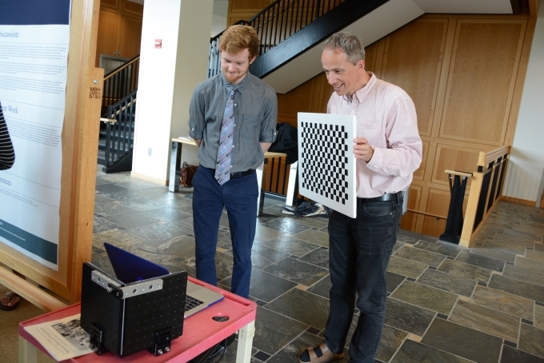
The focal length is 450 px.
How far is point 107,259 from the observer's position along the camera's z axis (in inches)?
133

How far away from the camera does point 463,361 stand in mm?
2443

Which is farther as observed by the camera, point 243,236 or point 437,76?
point 437,76

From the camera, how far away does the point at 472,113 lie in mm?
8148

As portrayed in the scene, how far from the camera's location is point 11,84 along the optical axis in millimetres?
1809

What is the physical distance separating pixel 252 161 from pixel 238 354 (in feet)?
3.84

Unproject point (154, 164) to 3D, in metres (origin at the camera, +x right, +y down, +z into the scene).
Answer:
(-1.67, -0.24, 6.40)

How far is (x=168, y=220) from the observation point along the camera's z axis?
4641mm

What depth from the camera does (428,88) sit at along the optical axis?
8.45 m

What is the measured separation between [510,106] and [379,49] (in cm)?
256

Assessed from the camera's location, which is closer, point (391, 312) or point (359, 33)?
point (391, 312)

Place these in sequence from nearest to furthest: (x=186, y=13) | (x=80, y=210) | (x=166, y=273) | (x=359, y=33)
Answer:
(x=166, y=273), (x=80, y=210), (x=186, y=13), (x=359, y=33)

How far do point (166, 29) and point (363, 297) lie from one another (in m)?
5.20

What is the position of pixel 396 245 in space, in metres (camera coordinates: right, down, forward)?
(1.23, 0.64, 4.48)

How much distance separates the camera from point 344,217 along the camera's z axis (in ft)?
6.51

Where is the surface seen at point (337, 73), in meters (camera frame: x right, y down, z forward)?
(0.26, -0.43, 1.78)

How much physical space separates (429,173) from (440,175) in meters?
0.20

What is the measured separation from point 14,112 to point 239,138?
3.31 feet

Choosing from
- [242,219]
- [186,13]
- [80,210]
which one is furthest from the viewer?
[186,13]

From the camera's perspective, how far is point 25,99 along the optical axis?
1.75 meters

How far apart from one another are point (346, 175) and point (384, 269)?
0.45 metres

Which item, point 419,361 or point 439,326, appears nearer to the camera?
point 419,361

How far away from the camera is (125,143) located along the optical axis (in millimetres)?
6973
